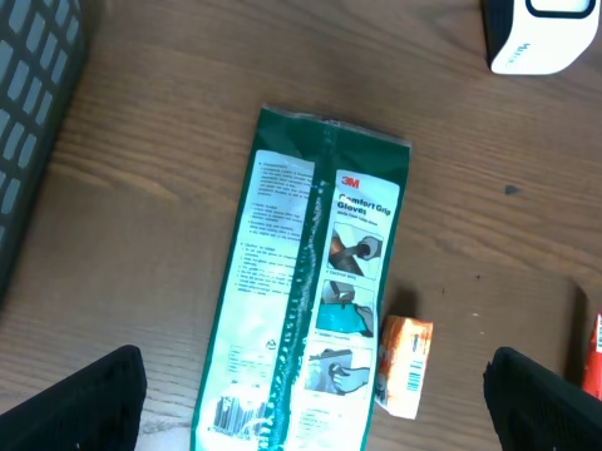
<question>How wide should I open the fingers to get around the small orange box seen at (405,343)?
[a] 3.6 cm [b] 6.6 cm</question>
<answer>a</answer>
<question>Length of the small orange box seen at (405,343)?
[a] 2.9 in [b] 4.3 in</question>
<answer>a</answer>
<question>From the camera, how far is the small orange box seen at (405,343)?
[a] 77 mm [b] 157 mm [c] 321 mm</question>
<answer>c</answer>
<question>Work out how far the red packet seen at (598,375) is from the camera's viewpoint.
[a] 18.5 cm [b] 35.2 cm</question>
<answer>b</answer>
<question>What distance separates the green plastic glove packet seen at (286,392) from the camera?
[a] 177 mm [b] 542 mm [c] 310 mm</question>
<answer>c</answer>
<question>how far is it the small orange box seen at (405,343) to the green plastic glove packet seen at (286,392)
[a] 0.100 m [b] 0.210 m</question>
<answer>a</answer>
